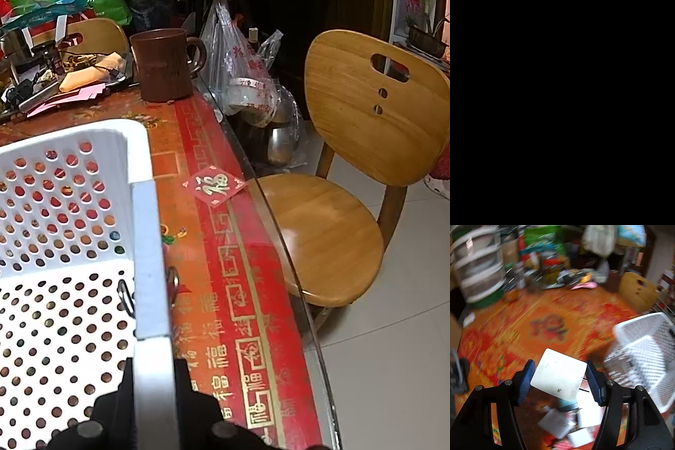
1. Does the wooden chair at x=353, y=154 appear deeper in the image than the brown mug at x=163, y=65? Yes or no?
yes
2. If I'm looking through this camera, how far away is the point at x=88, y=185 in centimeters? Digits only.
19.7
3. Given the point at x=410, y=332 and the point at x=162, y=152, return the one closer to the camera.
point at x=162, y=152
